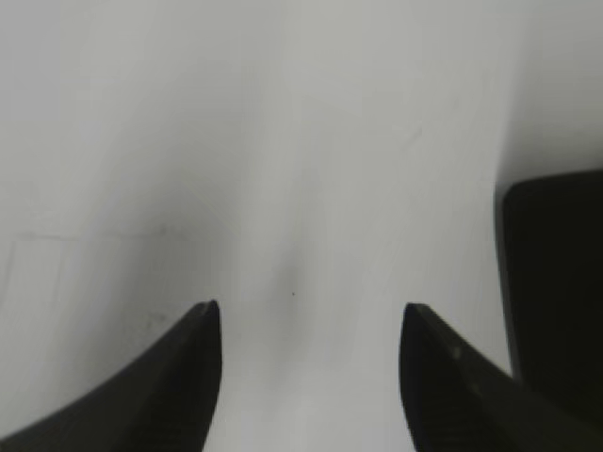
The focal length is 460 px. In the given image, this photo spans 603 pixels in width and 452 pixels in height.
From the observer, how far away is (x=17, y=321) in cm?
23.4

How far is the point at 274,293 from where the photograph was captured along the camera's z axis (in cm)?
24.6

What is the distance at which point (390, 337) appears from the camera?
24.8cm

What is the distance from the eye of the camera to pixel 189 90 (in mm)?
251

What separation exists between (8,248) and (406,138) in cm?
22.2

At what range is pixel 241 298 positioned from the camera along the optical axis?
0.799ft

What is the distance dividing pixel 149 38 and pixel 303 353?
0.622ft

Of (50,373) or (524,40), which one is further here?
(524,40)

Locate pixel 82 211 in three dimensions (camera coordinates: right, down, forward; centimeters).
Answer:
(-11.6, -0.1, 24.3)

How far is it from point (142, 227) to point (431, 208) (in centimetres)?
15.9

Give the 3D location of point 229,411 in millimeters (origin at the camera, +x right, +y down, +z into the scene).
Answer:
(-38, 100, 235)

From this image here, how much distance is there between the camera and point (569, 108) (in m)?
0.288

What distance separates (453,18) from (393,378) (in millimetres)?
218

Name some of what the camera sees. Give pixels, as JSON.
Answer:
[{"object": "bag", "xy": [556, 282]}]

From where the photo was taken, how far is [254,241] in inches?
9.76

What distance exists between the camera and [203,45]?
0.256 meters
